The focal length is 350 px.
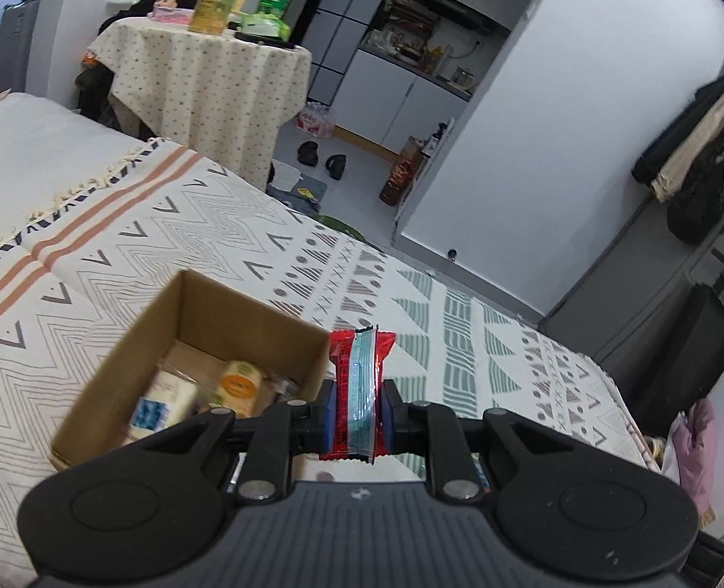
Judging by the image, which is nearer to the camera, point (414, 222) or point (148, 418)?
point (148, 418)

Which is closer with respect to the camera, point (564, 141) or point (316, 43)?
point (564, 141)

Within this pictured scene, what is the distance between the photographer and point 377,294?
1.790 ft

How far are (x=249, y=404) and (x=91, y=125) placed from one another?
2.547 ft

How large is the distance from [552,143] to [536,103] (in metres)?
0.185

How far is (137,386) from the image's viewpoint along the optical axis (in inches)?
9.91

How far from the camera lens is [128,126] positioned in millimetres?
901

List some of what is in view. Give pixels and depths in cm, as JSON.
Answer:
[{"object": "brown cardboard box", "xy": [142, 328], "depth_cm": 23.8}, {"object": "red snack packet", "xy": [358, 385], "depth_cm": 13.4}]

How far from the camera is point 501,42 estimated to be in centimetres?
216.2

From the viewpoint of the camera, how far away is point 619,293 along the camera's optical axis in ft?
4.043

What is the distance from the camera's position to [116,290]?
0.341 metres

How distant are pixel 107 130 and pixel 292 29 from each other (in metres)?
2.766

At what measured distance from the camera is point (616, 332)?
1.172m

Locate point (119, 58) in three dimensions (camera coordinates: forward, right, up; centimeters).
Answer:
(49.2, -53.5, 53.1)

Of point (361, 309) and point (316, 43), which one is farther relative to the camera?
point (316, 43)

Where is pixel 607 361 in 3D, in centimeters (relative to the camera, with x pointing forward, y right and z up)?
(116.2, 101.9, -27.0)

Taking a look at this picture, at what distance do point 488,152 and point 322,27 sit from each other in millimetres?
2262

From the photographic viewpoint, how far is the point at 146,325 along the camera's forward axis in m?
0.241
